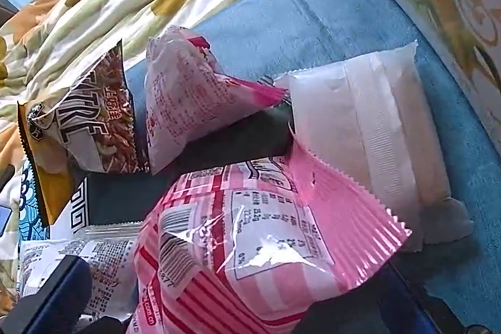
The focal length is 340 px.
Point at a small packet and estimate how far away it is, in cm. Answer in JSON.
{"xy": [193, 99], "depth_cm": 18.2}
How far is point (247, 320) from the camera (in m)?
0.097
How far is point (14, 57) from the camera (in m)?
0.935
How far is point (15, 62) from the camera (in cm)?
93.2
